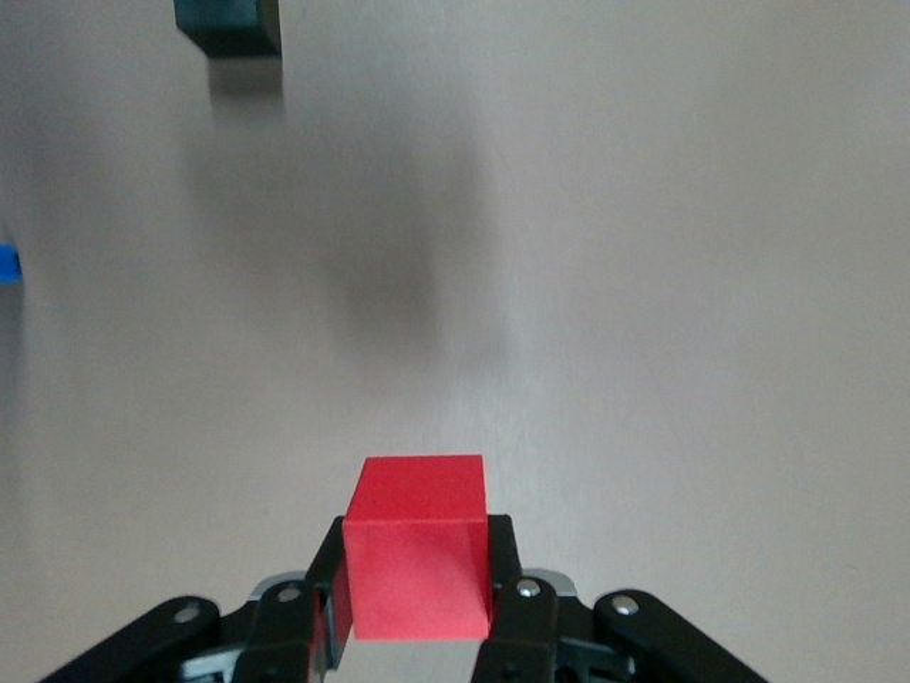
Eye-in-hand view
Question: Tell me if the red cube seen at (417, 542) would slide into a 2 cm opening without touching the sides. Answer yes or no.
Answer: no

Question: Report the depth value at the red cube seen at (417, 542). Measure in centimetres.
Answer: 12.5 cm

